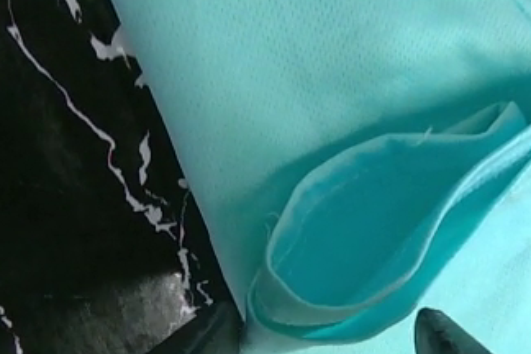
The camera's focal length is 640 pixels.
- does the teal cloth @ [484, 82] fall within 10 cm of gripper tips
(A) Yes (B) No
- (A)
